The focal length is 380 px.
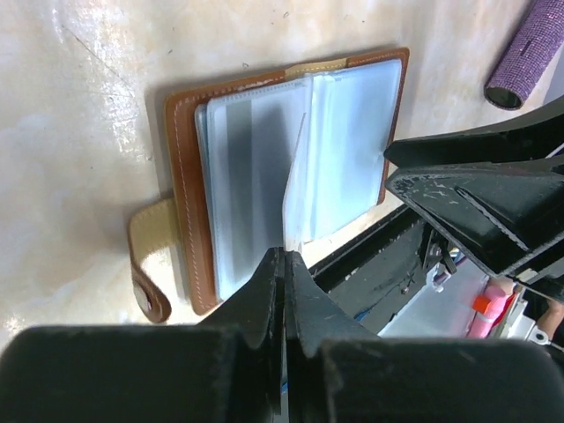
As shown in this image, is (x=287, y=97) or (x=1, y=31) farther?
(x=287, y=97)

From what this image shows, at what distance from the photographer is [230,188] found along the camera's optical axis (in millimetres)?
157

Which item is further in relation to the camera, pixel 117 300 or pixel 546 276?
pixel 546 276

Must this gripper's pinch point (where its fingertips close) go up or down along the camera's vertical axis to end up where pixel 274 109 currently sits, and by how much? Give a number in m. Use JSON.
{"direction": "up", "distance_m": 0.062}

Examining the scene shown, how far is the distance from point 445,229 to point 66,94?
0.619ft

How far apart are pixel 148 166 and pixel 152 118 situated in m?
0.018

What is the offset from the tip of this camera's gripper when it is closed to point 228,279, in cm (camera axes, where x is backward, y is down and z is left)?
(-2.6, 1.2, 2.5)

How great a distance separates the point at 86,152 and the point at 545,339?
150.5 centimetres

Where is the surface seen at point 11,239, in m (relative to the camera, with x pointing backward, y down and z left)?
(-0.115, 0.008, 0.083)

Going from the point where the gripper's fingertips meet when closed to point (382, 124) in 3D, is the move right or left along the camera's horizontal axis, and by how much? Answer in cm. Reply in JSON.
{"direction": "right", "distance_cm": 6.0}

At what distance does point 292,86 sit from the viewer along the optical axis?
16.4 centimetres

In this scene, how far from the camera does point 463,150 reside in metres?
0.221

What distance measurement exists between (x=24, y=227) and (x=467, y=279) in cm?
66.8

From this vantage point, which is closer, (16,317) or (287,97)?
(16,317)

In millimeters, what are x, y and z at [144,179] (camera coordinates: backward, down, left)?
(-140, -12, 50)

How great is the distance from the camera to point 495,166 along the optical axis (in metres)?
0.190

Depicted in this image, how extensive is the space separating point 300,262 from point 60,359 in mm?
99

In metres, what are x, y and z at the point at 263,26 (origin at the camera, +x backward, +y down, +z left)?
(-0.151, -0.074, 0.008)

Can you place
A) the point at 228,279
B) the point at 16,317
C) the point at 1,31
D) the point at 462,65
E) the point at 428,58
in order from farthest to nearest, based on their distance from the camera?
the point at 462,65
the point at 428,58
the point at 228,279
the point at 16,317
the point at 1,31

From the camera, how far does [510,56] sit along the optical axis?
346 millimetres

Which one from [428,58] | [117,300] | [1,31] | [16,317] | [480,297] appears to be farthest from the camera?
[480,297]

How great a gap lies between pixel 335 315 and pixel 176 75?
0.327 ft

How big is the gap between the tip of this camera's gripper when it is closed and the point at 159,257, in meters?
0.051

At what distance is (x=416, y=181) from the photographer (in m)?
0.204

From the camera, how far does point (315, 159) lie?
7.74 inches

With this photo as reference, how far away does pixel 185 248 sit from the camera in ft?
0.518

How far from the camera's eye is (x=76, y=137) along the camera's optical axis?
0.385 feet
